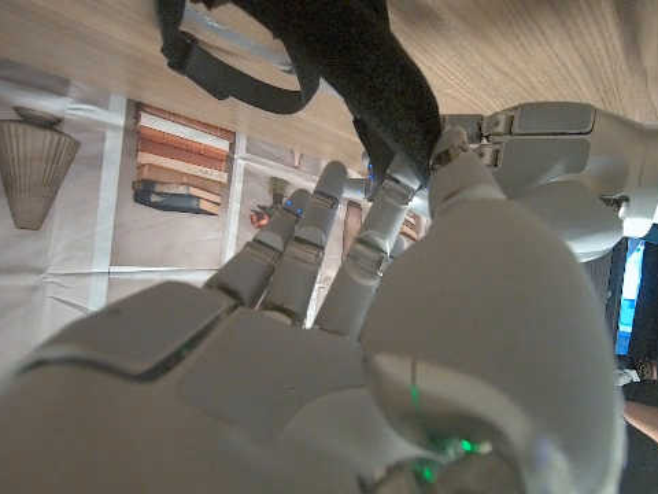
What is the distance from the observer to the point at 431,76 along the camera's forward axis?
294 millimetres

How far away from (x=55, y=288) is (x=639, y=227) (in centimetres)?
61.8

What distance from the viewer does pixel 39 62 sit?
1.305 feet

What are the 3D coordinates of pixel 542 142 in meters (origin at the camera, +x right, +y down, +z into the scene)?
(0.139, -0.063, 0.185)

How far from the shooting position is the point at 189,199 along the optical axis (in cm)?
52.9

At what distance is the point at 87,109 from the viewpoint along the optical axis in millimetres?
449

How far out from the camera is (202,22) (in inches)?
10.66

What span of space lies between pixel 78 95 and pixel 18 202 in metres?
0.143

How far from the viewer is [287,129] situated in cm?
50.9

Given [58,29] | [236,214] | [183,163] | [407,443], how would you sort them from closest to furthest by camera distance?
[407,443] < [58,29] < [183,163] < [236,214]

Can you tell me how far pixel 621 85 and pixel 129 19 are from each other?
0.442 m

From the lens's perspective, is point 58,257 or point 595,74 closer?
point 595,74

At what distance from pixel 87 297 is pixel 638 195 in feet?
1.984

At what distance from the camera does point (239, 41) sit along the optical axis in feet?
0.949

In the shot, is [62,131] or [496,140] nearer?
[496,140]

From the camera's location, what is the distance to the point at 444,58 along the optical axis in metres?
0.265

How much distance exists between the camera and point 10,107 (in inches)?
16.22

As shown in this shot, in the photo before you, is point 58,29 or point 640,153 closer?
point 640,153

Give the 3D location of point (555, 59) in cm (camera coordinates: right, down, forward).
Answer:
(19.2, -14.6, 24.0)

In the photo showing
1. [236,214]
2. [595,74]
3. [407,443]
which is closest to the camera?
[407,443]

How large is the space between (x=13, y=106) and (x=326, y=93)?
0.369 metres

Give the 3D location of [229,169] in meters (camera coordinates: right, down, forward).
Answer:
(-0.168, -0.123, 0.559)
